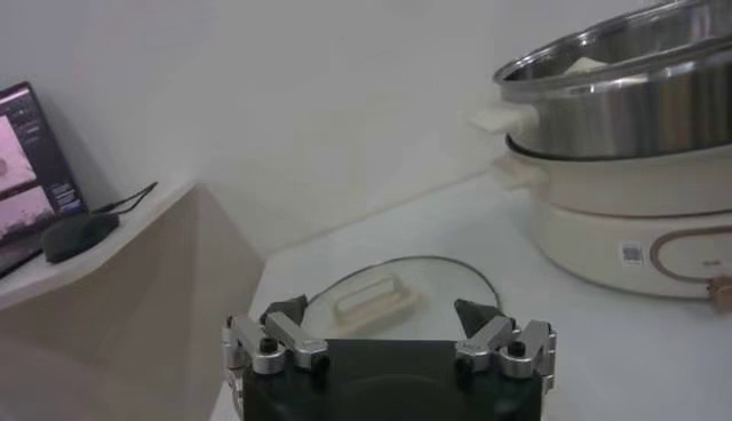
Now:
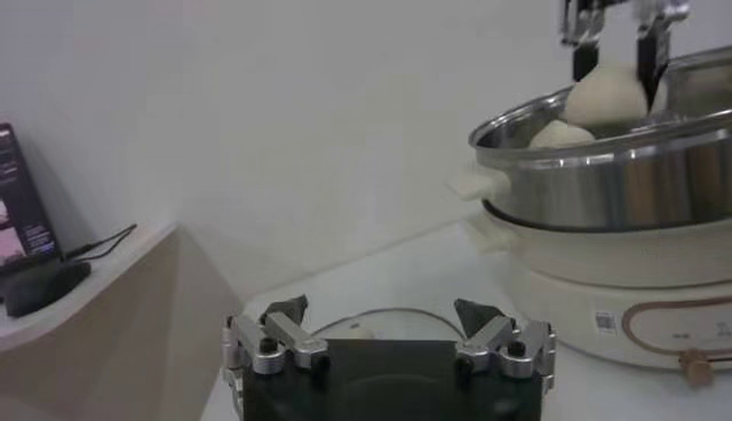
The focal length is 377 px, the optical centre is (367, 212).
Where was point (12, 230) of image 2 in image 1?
[38, 189]
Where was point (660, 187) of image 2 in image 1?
[699, 105]
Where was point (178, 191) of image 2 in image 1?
[197, 149]
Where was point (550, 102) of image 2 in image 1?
[580, 39]
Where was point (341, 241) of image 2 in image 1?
[358, 197]
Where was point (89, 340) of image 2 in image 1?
[119, 296]
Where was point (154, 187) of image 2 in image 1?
[173, 145]
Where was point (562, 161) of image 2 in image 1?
[592, 87]
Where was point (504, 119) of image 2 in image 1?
[530, 59]
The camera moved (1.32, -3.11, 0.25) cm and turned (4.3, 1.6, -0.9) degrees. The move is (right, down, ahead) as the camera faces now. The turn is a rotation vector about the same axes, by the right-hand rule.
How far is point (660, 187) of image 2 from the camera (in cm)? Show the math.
Same point in image 1: (699, 105)
Lens distortion: small
Corrected for the turn = (699, 105) rotated by (-4.3, -1.6, 0.9) degrees = (677, 142)
Shift in y = 142 - 187 = -45 px
Pixels from centre = 142 - 212 = -70 px
Depth = (focal length * move down - pixels from centre * move ahead) / shift = (377 * (-3.11) - (-70) * 0.25) / (-45) = (-1172.47 - (-17.5)) / (-45) = -1154.97 / (-45) = 25.7 cm
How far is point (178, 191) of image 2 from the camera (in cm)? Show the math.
Same point in image 1: (197, 149)
Lens distortion: small
Corrected for the turn = (197, 149) rotated by (-4.3, -1.6, 0.9) degrees = (187, 174)
Shift in y = 174 - 191 = -17 px
Pixels from centre = 174 - 212 = -38 px
Depth = (focal length * move down - pixels from centre * move ahead) / shift = (377 * (-3.11) - (-38) * 0.25) / (-17) = (-1172.47 - (-9.5)) / (-17) = -1162.97 / (-17) = 68.4 cm
